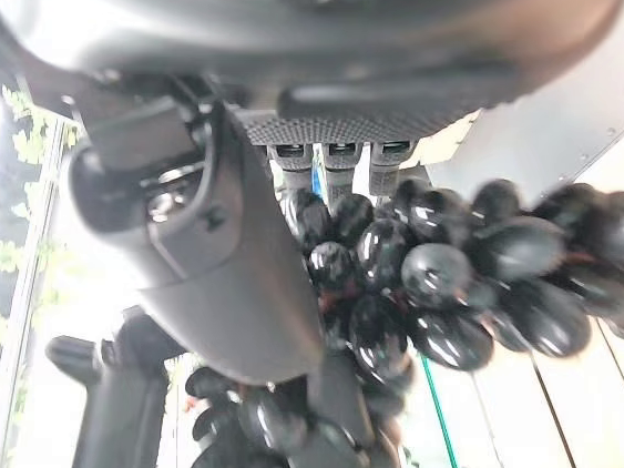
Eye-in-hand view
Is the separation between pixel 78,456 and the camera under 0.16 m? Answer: Yes
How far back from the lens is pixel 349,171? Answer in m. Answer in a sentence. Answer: Pixel 349,171 lies at roughly 0.158 m from the camera.
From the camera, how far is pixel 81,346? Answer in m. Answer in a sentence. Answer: The distance between the lens and pixel 81,346 is 0.113 m.
